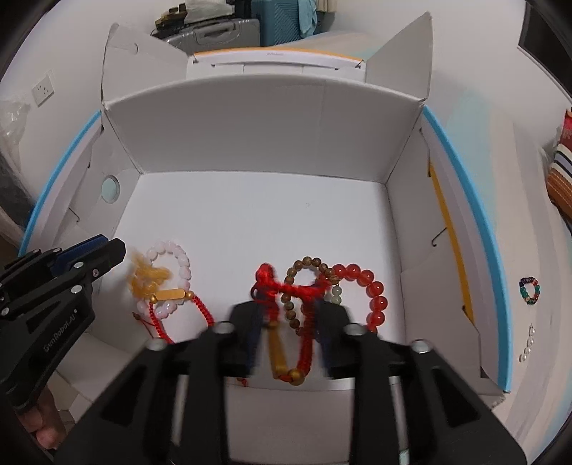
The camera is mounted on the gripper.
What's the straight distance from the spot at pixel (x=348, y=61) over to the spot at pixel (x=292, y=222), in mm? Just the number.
334
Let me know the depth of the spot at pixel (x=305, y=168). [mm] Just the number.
240
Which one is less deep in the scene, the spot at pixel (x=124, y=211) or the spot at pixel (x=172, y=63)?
spot at pixel (x=124, y=211)
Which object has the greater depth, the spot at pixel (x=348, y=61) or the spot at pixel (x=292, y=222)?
spot at pixel (x=348, y=61)
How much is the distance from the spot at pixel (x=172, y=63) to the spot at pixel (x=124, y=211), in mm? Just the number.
267
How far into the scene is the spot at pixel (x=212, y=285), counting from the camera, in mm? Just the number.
185
